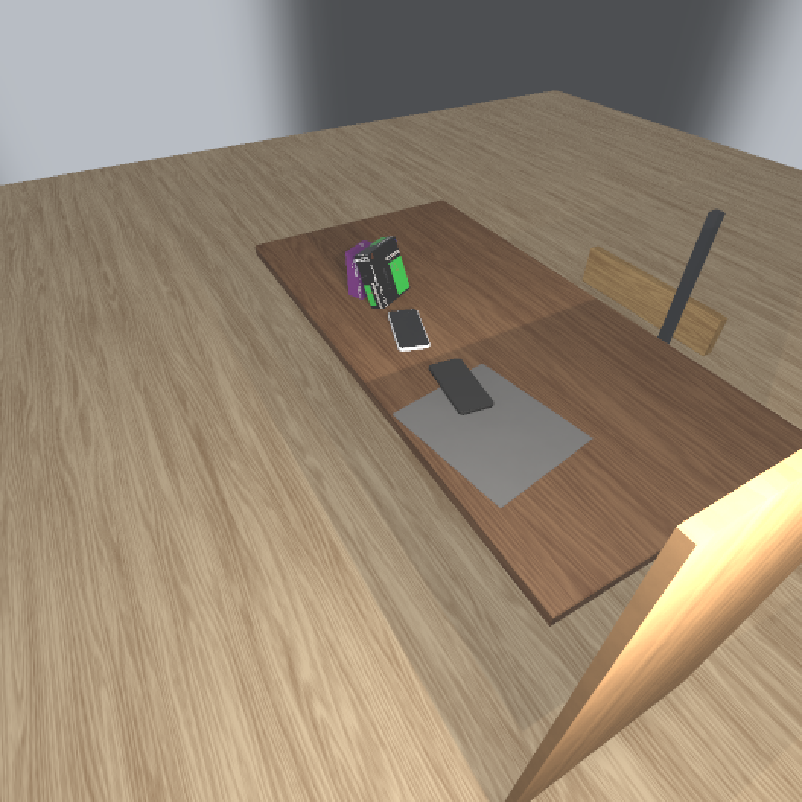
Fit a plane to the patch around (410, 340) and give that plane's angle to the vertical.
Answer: 88 deg
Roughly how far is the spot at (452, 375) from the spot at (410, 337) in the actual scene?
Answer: 151 millimetres
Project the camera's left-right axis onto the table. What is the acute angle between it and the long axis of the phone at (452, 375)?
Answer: 69 deg
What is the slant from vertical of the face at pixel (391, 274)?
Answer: 20 deg
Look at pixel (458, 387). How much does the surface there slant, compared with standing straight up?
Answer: 90 deg
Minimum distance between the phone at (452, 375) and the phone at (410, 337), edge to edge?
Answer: 59 millimetres
